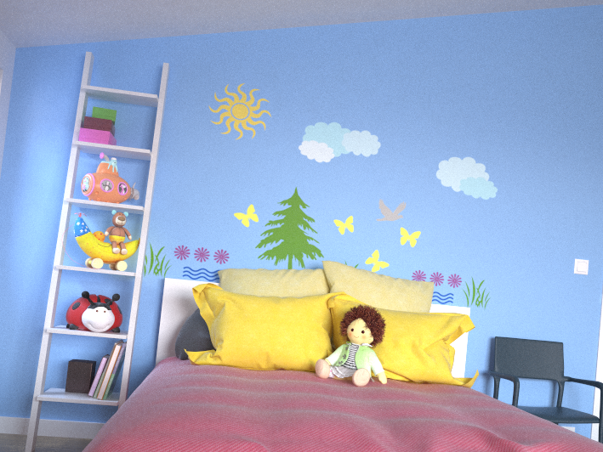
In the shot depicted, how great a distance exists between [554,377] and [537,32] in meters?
1.86

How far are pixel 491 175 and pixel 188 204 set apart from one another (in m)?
1.59

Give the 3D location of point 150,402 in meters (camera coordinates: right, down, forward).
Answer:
(-0.44, 0.51, 2.21)

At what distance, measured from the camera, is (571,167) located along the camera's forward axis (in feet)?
13.2

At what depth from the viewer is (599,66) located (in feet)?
13.4

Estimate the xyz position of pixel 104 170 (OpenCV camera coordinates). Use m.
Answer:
(-0.91, -0.25, 3.56)

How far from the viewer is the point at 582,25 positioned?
4.09 meters

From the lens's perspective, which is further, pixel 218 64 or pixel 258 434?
pixel 218 64

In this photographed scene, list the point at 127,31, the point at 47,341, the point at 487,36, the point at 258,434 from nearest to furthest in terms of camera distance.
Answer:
1. the point at 258,434
2. the point at 47,341
3. the point at 127,31
4. the point at 487,36

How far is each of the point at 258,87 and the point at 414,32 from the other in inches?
34.5

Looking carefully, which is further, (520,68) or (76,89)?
(520,68)

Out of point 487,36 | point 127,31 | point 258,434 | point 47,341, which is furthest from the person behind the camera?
point 487,36

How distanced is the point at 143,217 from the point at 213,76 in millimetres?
826

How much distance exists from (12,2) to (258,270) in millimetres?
1546

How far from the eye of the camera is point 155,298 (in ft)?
12.3

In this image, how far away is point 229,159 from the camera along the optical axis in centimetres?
384

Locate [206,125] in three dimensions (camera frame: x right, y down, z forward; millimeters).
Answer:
(-475, -504, 3844)

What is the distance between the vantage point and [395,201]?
3.91 meters

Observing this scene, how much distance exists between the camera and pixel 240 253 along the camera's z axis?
3811 mm

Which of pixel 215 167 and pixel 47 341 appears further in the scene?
pixel 215 167

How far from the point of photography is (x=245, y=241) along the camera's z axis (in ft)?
12.5

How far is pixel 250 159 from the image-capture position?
385 cm

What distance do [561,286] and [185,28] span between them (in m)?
2.36
